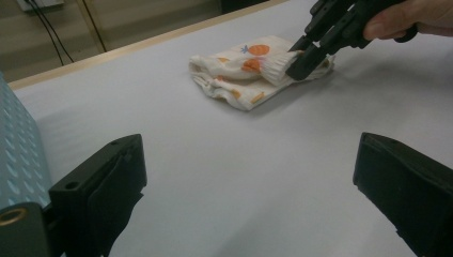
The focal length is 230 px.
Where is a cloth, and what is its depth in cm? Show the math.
Location: (239, 75)
Edge pixels: (202, 88), (291, 64)
Size in pixels = sqrt((291 - 202)^2 + (88 - 64)^2) = 92 px
Physical size: about 10.3 cm
Depth = focal length * physical size / size in pixels = 230 * 10.3 / 92 = 25.8 cm
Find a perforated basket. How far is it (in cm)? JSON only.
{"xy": [26, 184], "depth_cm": 13.9}
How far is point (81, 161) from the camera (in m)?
0.21
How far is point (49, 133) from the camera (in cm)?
24.4
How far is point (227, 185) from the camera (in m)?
0.18
